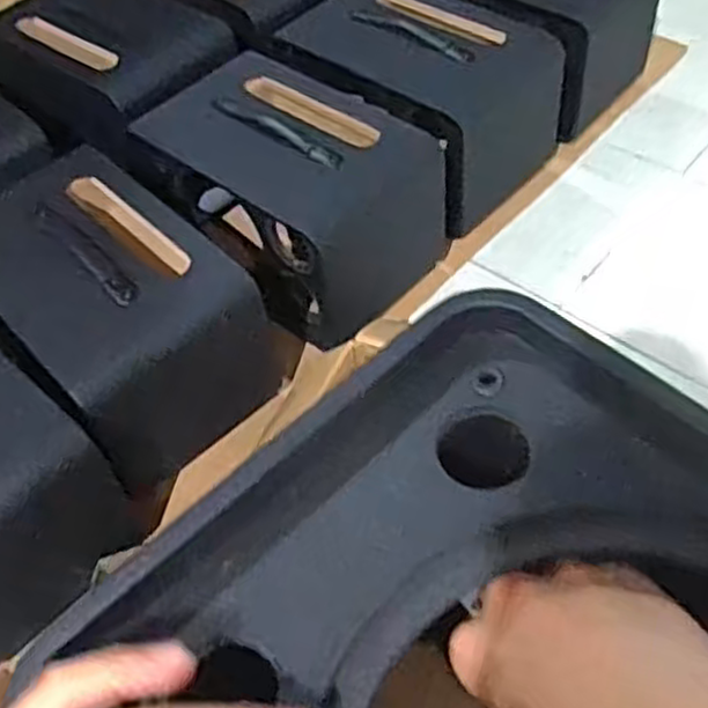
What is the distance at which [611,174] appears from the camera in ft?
4.822

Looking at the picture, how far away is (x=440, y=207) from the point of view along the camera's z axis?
121.9cm

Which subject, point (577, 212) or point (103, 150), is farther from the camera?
point (577, 212)

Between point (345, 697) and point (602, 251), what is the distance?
3.985 ft

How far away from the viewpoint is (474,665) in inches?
12.24

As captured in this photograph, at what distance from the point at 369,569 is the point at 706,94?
1596mm

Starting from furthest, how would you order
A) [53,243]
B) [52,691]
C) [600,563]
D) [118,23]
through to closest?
[118,23] > [53,243] > [600,563] > [52,691]

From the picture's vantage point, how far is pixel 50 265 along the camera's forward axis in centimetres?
107.5

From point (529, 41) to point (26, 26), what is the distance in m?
0.869

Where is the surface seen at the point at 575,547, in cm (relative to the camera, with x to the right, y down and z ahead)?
(8.3, 7.2, 31.6)

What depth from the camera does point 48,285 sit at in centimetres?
105.3

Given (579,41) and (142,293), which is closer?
(142,293)

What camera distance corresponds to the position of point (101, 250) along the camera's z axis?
1093 millimetres

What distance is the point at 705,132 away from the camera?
5.113 feet

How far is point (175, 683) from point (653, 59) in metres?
1.671

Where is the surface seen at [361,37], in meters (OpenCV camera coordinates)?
(0.012, -0.516, 1.352)

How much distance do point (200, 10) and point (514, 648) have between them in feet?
4.548

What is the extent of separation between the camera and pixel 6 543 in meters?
0.922

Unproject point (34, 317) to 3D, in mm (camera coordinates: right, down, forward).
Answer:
(-393, -45, 1031)

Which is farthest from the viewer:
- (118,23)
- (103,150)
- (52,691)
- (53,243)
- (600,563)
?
(118,23)

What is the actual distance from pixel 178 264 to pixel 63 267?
146 millimetres

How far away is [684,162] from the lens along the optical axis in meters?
1.468

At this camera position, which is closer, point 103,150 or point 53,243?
point 53,243
